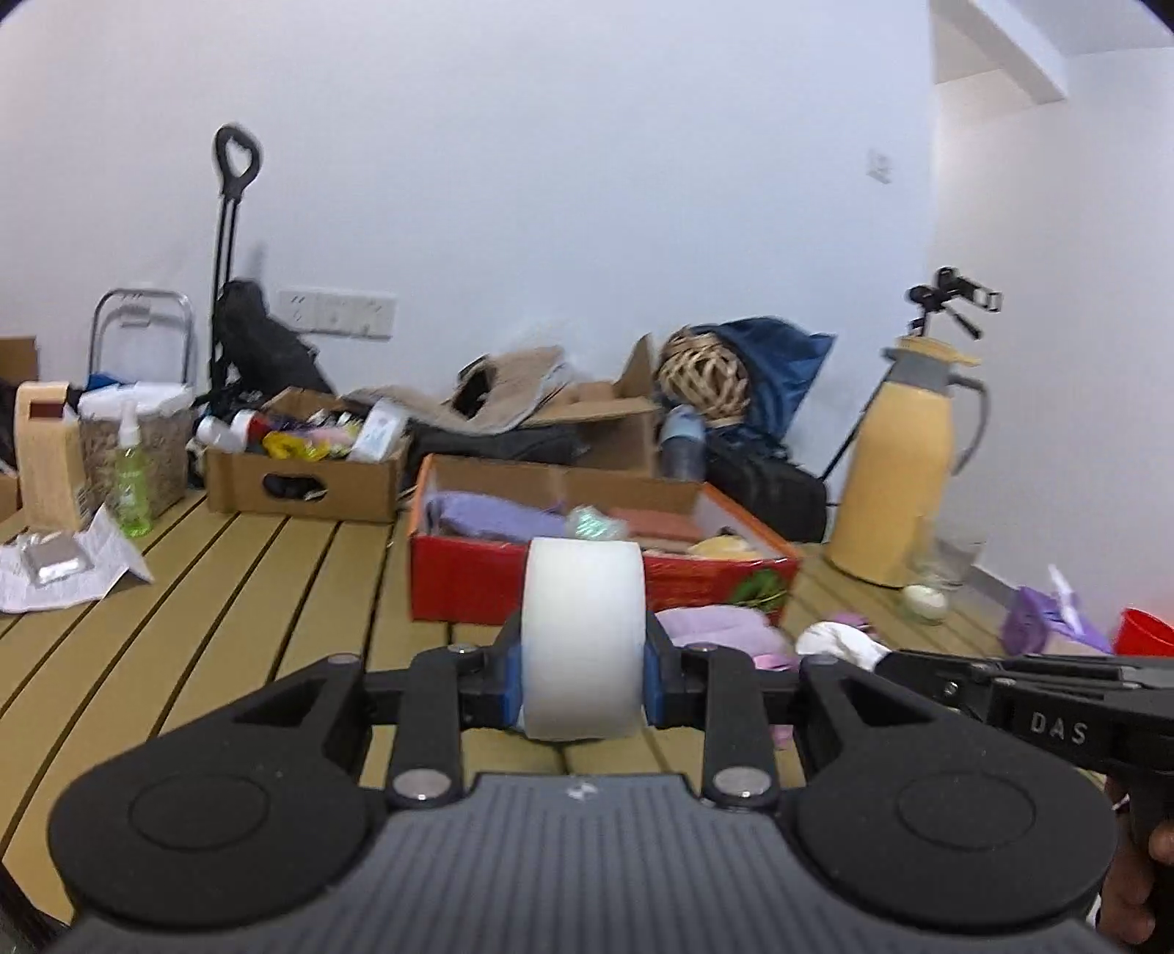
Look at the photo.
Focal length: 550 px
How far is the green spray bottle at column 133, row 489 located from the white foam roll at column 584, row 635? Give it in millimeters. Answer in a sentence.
Going straight from the green spray bottle to the white foam roll covers 503 mm.

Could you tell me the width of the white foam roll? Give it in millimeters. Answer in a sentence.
The breadth of the white foam roll is about 29 mm.

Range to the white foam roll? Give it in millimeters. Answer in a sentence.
By my estimate, the white foam roll is 126 mm from the camera.

